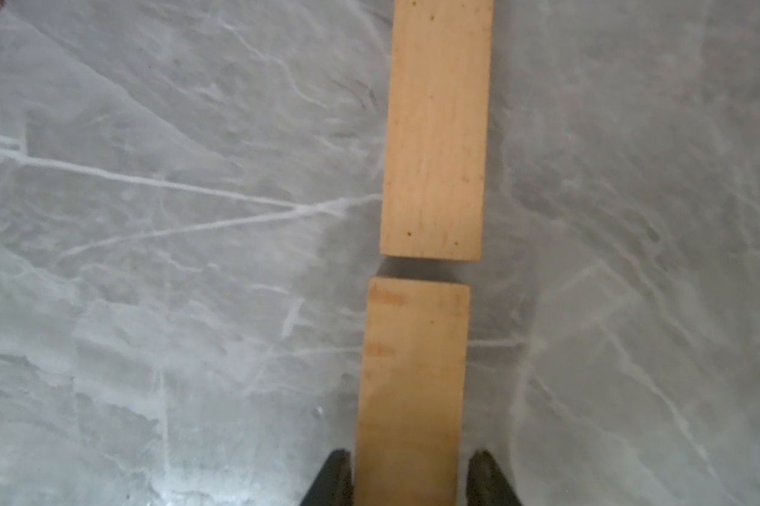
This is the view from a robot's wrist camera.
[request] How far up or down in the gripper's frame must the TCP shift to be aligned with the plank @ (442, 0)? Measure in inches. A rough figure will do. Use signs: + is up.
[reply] 4
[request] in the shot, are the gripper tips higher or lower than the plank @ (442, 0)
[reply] lower
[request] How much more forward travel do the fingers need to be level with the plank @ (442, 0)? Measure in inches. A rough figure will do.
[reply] 2
